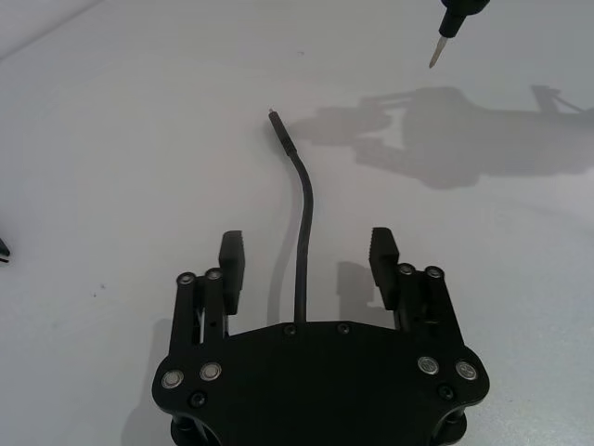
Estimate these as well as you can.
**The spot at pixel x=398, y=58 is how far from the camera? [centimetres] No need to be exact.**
30 cm.

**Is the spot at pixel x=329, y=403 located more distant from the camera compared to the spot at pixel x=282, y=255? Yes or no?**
No.

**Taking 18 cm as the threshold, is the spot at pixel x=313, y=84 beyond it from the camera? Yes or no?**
Yes.

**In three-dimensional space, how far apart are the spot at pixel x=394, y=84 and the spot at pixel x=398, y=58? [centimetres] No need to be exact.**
4 cm.

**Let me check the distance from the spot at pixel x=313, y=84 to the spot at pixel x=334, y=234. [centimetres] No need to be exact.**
15 cm.

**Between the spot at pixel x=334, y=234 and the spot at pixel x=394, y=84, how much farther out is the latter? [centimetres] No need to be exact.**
8 cm.

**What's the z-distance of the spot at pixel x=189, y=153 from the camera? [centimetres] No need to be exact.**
25 cm.

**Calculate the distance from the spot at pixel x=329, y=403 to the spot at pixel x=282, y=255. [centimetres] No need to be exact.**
11 cm.

